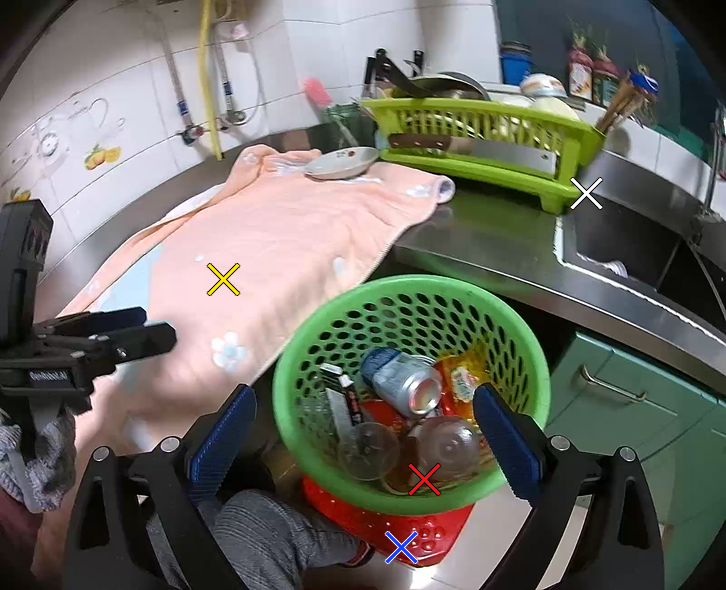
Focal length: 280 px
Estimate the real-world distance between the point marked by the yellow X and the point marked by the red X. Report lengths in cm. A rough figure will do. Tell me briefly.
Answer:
About 33 cm apart.
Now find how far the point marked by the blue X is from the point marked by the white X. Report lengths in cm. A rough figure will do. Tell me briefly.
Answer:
About 82 cm.
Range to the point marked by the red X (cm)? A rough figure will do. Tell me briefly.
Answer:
About 21 cm.
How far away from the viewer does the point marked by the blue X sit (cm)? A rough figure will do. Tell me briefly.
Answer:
Depth: 30 cm.
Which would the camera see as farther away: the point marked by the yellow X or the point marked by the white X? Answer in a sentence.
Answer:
The point marked by the white X is further.
